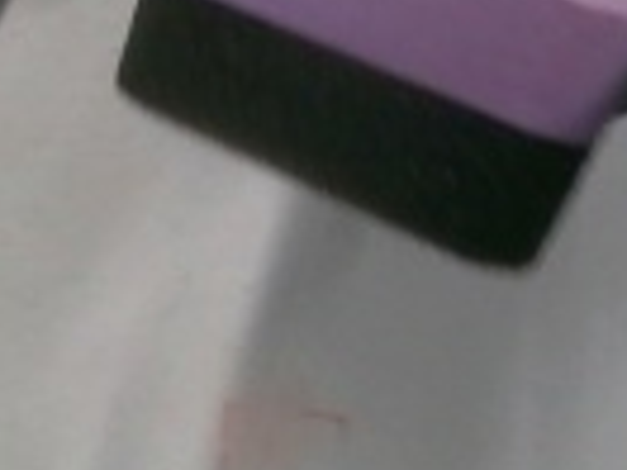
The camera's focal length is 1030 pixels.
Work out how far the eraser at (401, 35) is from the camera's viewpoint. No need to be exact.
0.10 meters.
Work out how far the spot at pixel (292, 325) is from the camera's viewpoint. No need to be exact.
0.21 meters.
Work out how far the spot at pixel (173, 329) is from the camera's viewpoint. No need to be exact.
0.20 meters.
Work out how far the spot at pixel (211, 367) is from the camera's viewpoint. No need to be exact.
0.20 meters.
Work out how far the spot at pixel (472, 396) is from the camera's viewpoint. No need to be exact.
0.21 meters.
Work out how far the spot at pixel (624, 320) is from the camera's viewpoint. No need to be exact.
0.23 meters.
